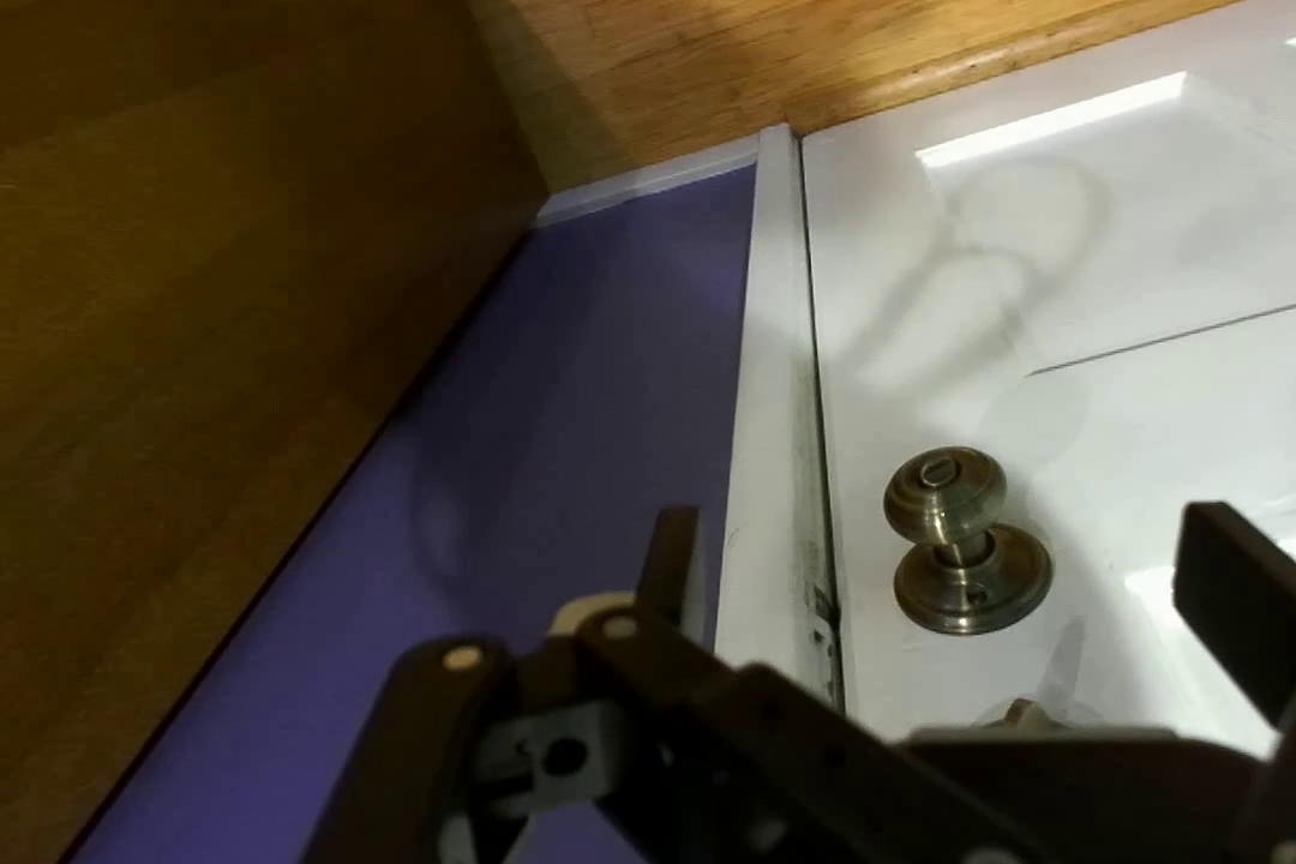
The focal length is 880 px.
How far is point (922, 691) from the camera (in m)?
0.346
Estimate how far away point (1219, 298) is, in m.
0.543
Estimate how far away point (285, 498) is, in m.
0.591
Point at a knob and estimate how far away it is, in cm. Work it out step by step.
Location: (973, 574)
Endpoints: (908, 460), (1000, 628)
Size in pixels = √((1000 - 908)² + (628 - 460)²) = 192 px
Actual size ≈ 7.8 cm
Depth = focal length × actual size / size in pixels = 880 × 7.8 / 192 = 35.8 cm
